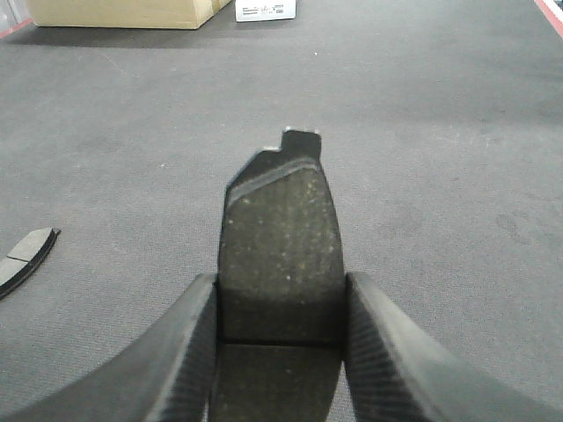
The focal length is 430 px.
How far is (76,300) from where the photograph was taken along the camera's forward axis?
0.42m

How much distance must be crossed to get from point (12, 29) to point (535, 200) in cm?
126.5

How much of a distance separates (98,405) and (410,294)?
0.37 m

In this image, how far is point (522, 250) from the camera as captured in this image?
1.401 ft

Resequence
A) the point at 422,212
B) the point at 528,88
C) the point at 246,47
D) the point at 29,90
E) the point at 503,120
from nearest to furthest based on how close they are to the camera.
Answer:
the point at 422,212, the point at 503,120, the point at 528,88, the point at 29,90, the point at 246,47

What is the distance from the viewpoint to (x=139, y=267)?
0.45 metres

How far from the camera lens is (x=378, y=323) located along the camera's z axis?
0.10 metres

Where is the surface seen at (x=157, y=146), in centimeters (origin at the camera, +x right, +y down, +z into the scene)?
(-17.8, -7.3, 62.9)

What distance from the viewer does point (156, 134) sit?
25.92 inches

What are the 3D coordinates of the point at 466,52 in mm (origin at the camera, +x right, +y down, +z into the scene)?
(344, -269, 812)

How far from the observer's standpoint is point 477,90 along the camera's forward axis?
0.69m

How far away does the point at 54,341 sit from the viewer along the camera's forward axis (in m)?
0.39

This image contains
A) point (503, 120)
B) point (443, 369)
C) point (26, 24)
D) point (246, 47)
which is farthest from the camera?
point (26, 24)

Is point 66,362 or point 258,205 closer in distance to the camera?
point 258,205

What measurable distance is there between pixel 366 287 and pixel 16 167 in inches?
25.13

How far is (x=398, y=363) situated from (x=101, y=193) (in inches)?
21.02

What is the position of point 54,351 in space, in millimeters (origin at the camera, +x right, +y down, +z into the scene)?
(-196, 134, 380)

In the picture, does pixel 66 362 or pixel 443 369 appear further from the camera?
pixel 66 362

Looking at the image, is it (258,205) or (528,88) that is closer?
(258,205)

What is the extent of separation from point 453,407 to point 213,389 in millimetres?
73

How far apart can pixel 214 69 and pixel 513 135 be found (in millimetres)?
529

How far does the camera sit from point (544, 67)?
2.421 feet

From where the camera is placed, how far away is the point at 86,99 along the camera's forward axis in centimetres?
77.1
